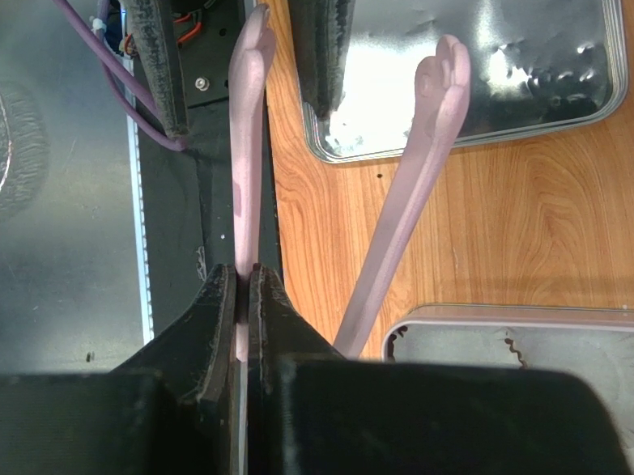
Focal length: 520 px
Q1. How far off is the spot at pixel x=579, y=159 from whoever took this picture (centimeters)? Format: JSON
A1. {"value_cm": 31.7}

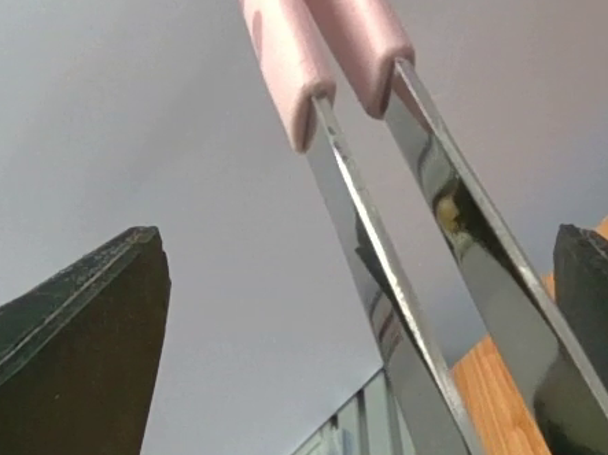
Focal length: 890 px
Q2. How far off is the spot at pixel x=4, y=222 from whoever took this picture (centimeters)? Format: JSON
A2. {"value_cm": 62.2}

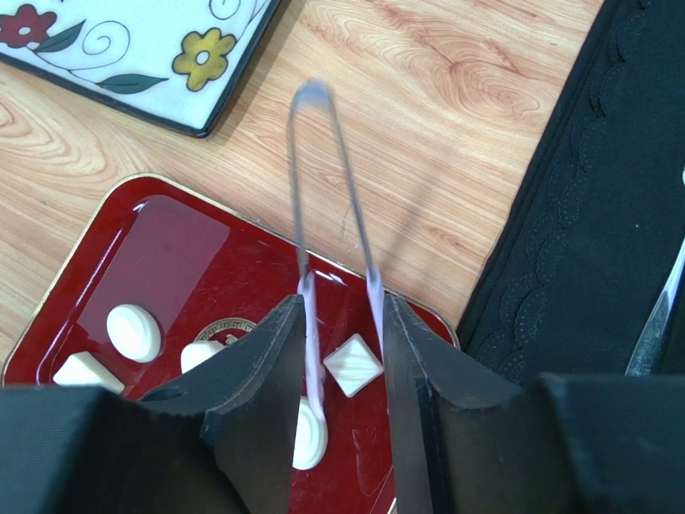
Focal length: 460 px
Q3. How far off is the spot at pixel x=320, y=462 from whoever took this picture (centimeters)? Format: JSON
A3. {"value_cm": 26.1}

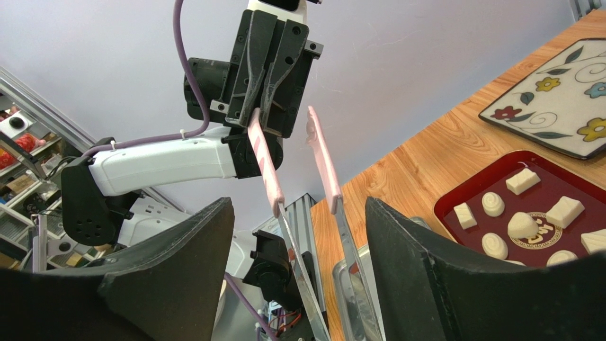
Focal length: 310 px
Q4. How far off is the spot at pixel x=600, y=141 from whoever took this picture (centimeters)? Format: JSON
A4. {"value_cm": 38.8}

